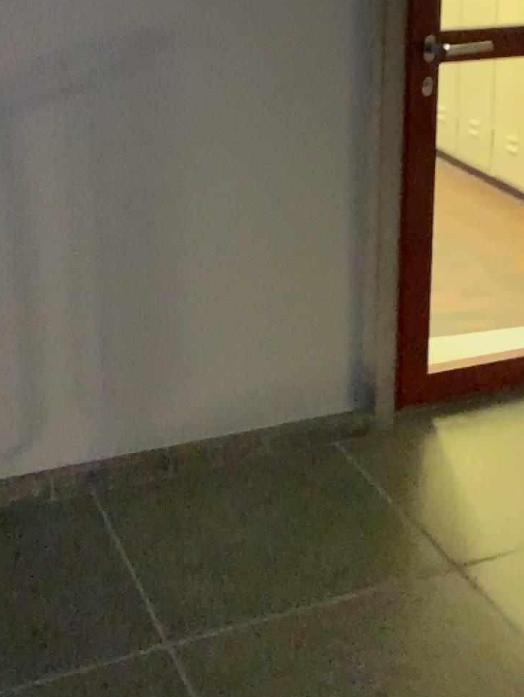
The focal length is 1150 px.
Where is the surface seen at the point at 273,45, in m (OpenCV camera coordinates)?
(0.03, -0.74, 2.75)

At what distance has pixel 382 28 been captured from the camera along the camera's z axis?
2.80 m

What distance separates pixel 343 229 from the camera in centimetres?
301

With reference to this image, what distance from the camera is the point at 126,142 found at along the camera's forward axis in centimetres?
270

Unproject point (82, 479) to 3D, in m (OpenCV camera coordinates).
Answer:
(-0.45, 0.33, 3.00)

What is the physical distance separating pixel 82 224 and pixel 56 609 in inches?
34.5

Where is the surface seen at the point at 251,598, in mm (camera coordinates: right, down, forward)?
(-21, 537, 2548)

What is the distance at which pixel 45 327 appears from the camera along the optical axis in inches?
111

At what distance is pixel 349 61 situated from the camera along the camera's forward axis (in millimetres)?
2845

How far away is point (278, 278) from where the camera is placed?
2990 millimetres

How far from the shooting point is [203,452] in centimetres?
311

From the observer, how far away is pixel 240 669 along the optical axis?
2327 mm

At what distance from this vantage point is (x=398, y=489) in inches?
116
